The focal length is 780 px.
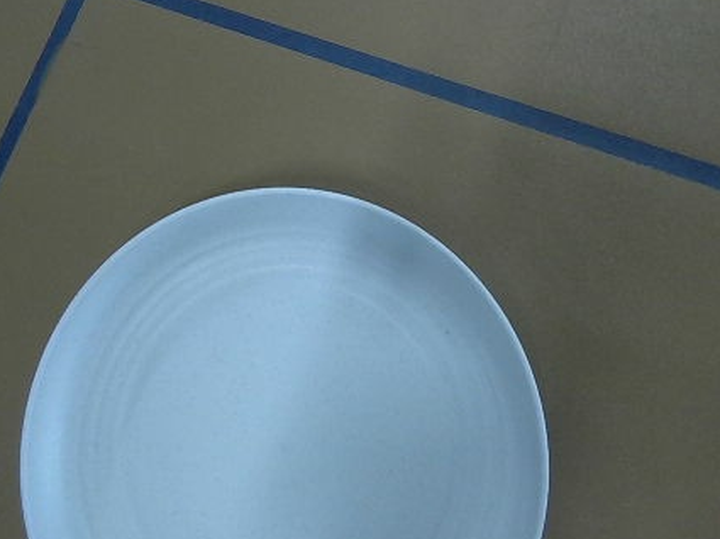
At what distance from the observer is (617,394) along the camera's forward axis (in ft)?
1.14

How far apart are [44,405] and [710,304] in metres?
0.30

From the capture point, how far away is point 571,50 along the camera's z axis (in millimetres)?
369

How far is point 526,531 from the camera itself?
0.33m

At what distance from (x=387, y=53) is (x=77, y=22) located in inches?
6.63

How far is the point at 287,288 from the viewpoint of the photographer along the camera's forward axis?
36.8cm

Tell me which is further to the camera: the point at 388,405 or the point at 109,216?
the point at 109,216

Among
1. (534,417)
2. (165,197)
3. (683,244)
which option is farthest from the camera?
(165,197)

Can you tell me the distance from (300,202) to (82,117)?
0.443 ft

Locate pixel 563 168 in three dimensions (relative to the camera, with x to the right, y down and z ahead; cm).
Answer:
(9.4, -4.7, 36.3)

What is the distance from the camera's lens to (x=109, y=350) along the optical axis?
0.37 metres

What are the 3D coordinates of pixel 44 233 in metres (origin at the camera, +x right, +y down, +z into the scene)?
(-0.160, -0.019, 0.396)

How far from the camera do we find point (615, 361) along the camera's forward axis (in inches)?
13.78

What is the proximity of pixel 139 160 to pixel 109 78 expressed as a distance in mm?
49

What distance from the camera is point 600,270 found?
35.5cm

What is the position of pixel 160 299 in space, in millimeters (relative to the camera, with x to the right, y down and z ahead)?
(-94, 14, 368)

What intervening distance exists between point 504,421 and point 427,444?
3.6cm

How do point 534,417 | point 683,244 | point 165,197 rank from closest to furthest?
1. point 534,417
2. point 683,244
3. point 165,197

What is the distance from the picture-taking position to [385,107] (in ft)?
1.24

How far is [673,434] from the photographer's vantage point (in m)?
0.34

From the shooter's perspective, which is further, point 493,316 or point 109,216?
point 109,216

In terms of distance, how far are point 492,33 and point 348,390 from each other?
0.604 ft

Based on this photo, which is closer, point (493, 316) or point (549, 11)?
point (493, 316)
